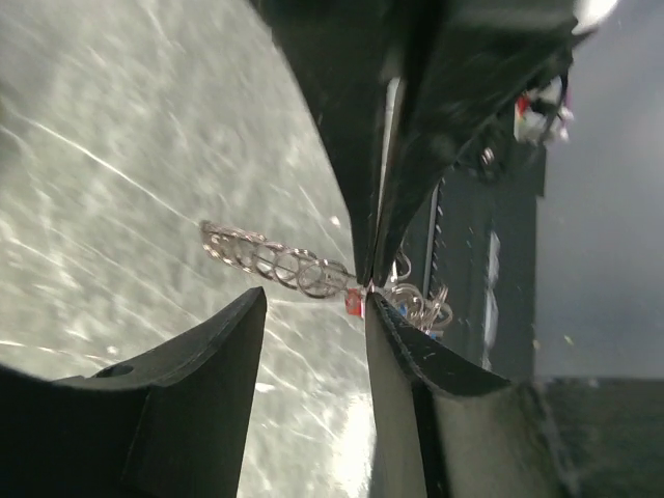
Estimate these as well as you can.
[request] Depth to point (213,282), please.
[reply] 39.4cm
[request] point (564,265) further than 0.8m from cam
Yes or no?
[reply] no
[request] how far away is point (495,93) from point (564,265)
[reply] 42.9cm
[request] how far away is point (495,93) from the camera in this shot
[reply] 8.2cm
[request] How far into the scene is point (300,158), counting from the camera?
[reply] 43.5cm
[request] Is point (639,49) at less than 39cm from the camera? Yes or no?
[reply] no
